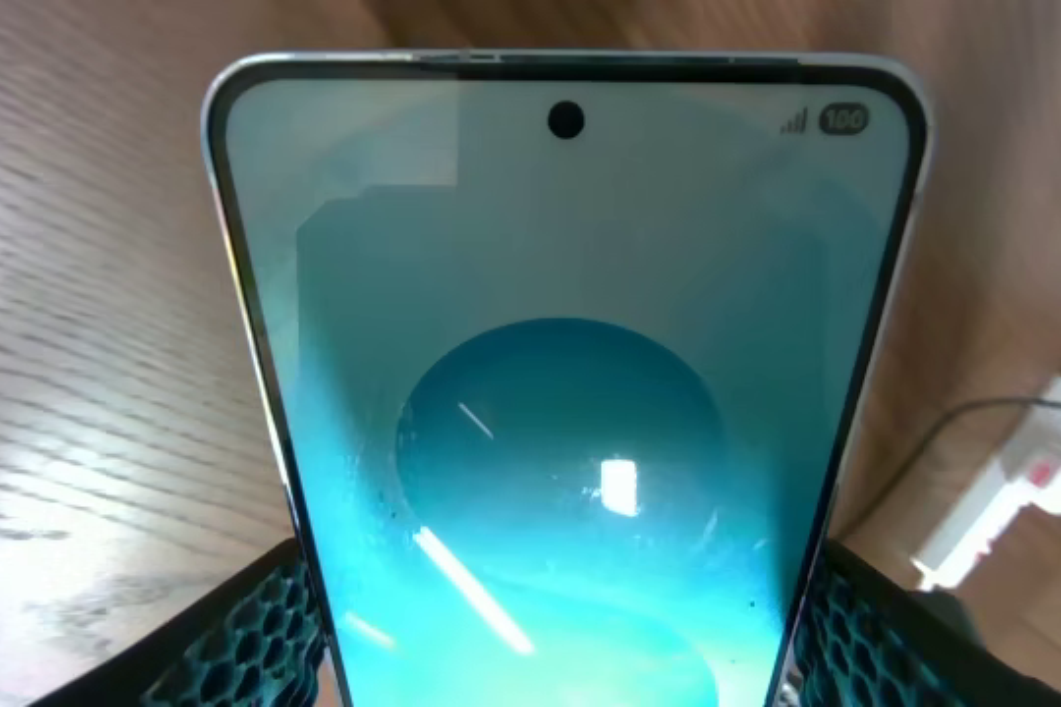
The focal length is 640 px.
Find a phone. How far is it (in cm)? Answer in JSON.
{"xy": [566, 242], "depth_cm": 6.6}
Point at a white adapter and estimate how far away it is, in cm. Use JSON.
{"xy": [1038, 472], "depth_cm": 50.8}
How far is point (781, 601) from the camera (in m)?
0.090
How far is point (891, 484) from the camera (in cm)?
48.0
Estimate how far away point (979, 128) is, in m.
0.338
